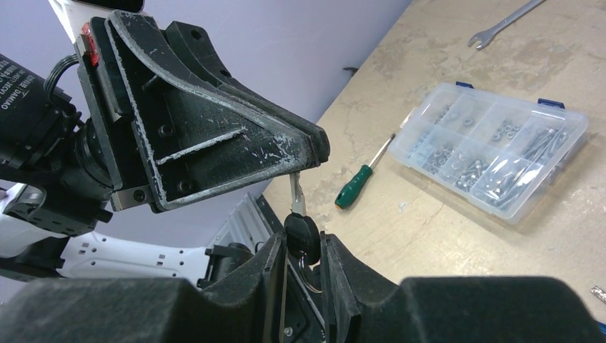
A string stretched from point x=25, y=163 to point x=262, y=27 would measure 0.525 m.
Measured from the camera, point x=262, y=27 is 0.626 m away.
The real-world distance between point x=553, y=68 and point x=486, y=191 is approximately 0.205 m.
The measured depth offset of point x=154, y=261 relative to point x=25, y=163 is 0.236 m.
